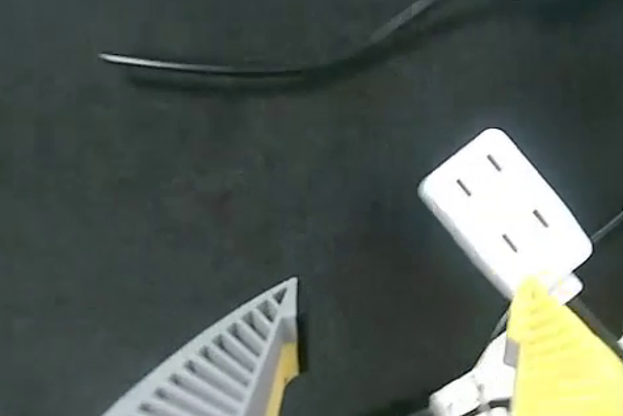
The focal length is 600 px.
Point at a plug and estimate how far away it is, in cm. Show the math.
Location: (487, 194)
Edge pixels: (455, 155), (571, 297)
Span in the image = √((571 - 455)² + (297 - 155)²) = 183 px
Physical span ≈ 5.6 cm
Distance = focal length · physical span / span in the image = 600 · 5.6 / 183 = 18.4 cm
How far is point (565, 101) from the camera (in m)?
0.206
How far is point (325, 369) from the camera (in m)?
0.191
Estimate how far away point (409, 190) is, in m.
0.199
